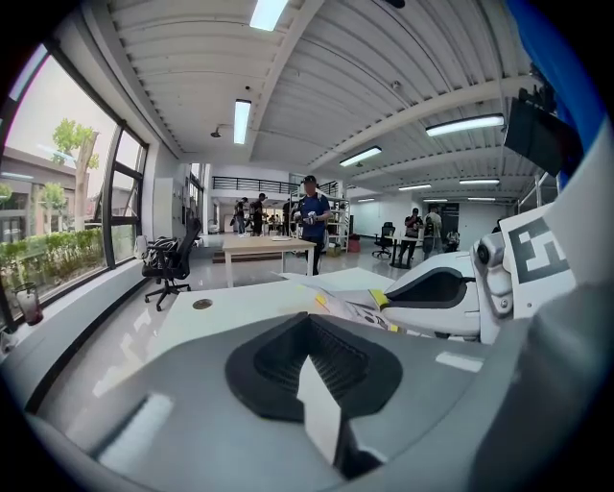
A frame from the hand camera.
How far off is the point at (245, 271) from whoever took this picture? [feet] 8.9 feet
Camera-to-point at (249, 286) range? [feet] 1.6 feet
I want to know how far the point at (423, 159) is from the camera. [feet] 9.0 feet
